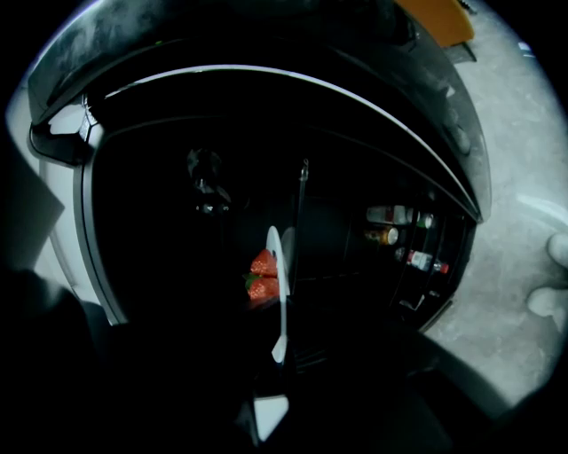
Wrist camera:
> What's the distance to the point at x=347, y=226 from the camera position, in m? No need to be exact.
It's 0.44 m away.
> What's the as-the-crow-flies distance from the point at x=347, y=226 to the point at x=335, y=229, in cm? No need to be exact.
Approximately 5 cm.
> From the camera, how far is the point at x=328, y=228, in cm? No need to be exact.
Depth: 42 cm.
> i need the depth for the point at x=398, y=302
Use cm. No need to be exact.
Maybe 32 cm.
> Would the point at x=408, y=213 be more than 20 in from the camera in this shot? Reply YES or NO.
NO.
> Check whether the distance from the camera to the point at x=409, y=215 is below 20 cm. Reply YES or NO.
NO.
